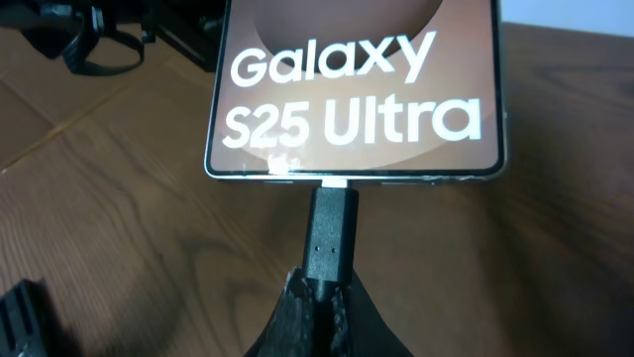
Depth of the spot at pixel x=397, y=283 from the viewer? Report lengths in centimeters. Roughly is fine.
30 cm
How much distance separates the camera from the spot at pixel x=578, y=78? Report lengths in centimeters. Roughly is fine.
40 cm
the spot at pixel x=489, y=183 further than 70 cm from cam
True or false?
false
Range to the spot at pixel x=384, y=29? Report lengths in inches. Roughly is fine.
3 in
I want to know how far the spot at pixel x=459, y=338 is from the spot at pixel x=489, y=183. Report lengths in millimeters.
164 mm
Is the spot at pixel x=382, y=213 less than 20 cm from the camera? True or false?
false
